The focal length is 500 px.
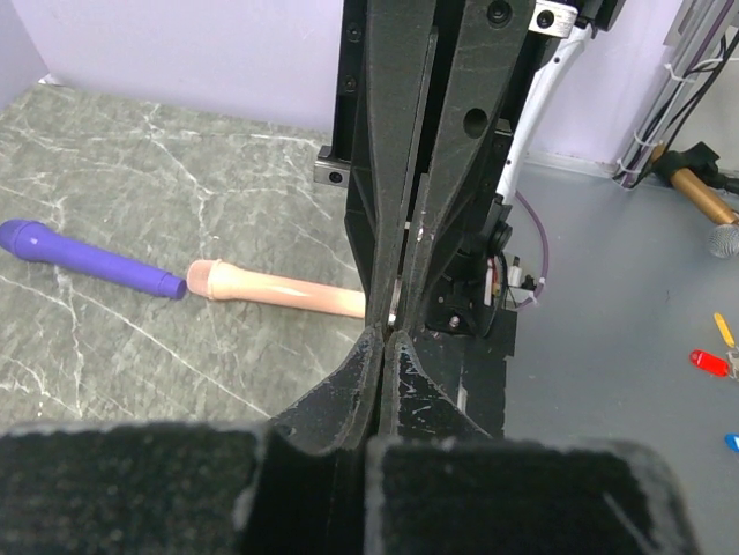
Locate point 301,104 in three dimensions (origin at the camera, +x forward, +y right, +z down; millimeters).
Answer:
(850, -112, -290)

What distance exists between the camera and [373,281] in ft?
0.53

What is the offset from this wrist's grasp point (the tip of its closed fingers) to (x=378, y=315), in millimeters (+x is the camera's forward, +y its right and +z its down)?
(9, -3, -7)

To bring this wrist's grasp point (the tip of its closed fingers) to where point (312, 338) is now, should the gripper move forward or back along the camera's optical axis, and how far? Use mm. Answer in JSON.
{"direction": "forward", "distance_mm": 449}

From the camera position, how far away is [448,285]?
24.73 inches

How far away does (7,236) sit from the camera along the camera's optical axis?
0.63 m

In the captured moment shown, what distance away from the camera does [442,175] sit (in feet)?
0.53

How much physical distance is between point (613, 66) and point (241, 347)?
64.3cm

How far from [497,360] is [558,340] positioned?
0.09m

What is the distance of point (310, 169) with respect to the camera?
776 millimetres

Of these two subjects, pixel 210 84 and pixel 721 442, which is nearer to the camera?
pixel 721 442

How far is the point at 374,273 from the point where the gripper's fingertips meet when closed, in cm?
2.3

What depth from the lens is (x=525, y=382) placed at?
1.853 ft

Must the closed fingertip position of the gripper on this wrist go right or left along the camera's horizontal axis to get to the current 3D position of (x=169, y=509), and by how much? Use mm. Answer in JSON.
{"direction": "left", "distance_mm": 19}

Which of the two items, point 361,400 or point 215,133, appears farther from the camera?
point 215,133

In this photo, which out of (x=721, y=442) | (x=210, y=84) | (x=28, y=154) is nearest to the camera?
(x=721, y=442)

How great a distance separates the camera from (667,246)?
703 mm

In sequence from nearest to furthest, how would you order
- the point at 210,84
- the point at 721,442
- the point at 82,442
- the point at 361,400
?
the point at 82,442
the point at 361,400
the point at 721,442
the point at 210,84

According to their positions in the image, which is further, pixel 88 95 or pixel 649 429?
pixel 88 95

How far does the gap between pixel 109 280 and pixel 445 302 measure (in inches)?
16.10

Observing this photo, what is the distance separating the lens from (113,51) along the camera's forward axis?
85.0 centimetres

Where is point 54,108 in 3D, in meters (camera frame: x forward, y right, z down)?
(0.843, -0.506, -0.273)

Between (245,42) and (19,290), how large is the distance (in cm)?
46.9

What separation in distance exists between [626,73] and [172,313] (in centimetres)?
70.5

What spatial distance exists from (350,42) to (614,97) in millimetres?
698

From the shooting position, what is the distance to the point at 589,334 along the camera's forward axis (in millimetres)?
607

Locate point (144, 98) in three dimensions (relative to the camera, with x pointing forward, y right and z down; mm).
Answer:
(902, -390, -312)
